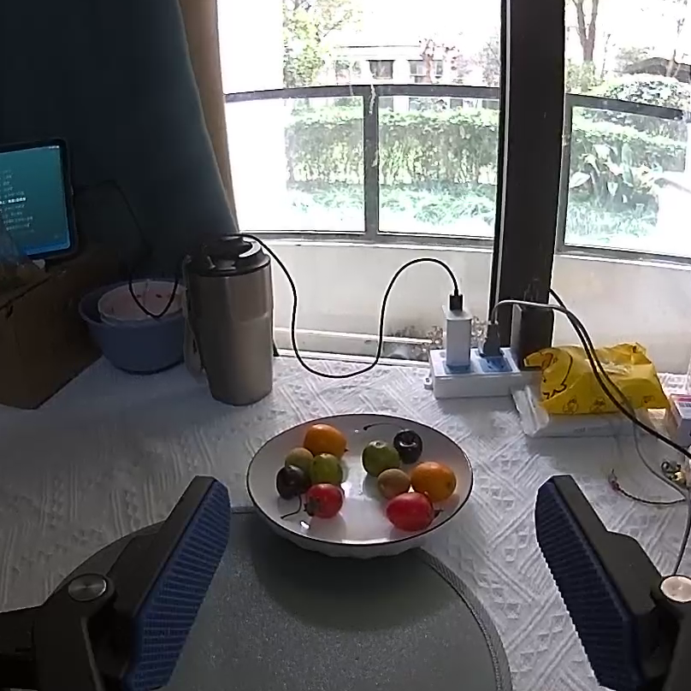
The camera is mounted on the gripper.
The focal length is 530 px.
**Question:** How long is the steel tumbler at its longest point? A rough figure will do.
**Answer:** It comes to about 18 cm.

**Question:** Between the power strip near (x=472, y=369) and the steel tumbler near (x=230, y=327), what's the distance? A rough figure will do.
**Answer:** They're about 26 cm apart.

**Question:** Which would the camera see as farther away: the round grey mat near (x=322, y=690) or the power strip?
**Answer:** The power strip is further away.

